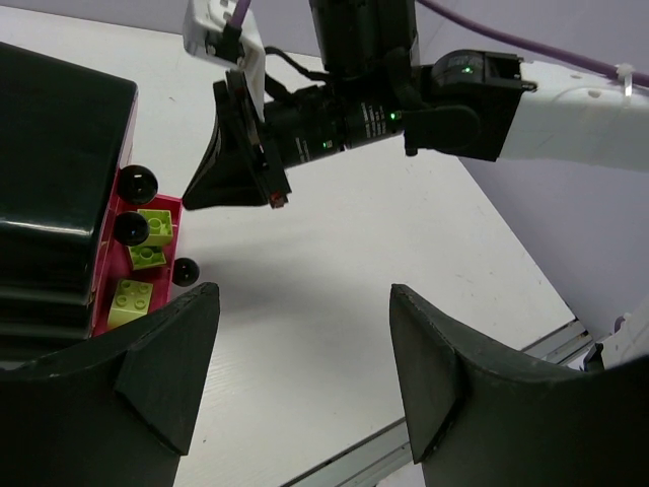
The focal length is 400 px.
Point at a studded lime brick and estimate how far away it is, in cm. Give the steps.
Position in the image: (160, 230)
Endpoints: (154, 210), (158, 246)
Size in pixels = sqrt((158 - 154)^2 + (246 - 210)^2) = 36 px
Actual size ≈ 3.7 cm
Distance from the camera = focal length * actual size / size in pixels = 400 * 3.7 / 36 = 41.1 cm
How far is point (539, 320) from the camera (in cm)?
67.8
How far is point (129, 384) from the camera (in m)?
0.081
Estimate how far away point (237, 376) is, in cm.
40.6
